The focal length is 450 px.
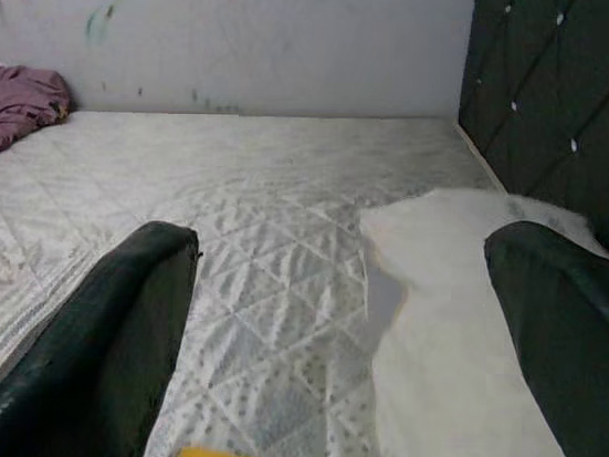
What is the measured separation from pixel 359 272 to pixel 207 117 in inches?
34.86

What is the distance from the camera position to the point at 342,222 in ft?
2.738

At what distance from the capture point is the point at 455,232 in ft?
1.701

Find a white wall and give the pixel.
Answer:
(232, 27)

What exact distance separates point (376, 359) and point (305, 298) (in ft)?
0.781

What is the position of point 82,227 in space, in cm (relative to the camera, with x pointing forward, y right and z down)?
(83.2, -40.9, -0.2)

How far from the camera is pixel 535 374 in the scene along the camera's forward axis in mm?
87

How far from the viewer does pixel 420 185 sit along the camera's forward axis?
96.4 centimetres

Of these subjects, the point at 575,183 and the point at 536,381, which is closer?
the point at 536,381

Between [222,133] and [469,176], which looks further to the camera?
[222,133]

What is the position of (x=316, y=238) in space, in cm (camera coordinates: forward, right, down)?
(79.2, 2.3, 1.7)

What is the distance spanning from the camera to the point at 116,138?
123.2cm

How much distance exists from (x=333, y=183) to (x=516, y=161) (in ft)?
1.226

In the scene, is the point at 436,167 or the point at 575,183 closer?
the point at 575,183

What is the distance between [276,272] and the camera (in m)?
0.709

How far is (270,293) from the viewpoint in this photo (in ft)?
2.183

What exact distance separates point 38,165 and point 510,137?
108.2cm

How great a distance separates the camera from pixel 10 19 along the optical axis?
1371 millimetres
